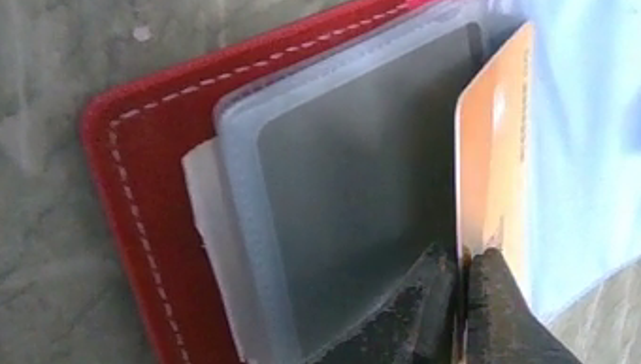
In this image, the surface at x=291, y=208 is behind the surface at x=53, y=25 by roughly 0.9 in.
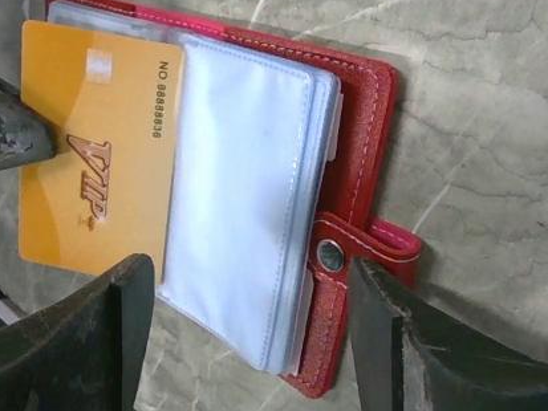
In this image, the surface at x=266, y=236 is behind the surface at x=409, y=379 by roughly 3.3 in.
